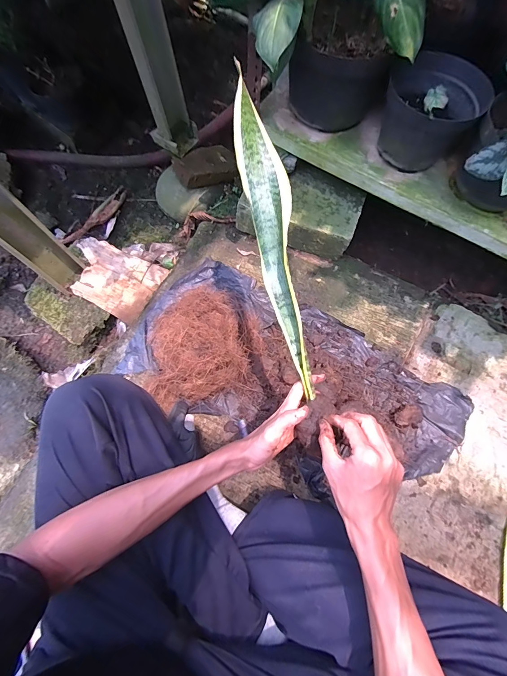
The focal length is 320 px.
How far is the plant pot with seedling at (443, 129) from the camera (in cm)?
57.1
